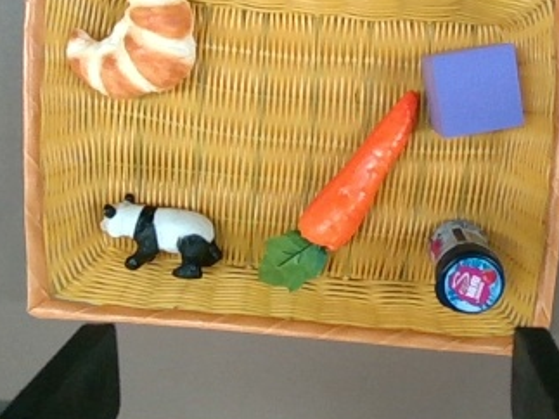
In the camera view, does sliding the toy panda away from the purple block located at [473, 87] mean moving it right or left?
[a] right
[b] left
[b] left
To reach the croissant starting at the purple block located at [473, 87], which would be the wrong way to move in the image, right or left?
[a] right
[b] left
[a] right
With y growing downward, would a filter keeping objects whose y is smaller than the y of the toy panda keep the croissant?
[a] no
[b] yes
[b] yes
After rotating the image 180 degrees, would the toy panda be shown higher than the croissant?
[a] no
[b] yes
[b] yes
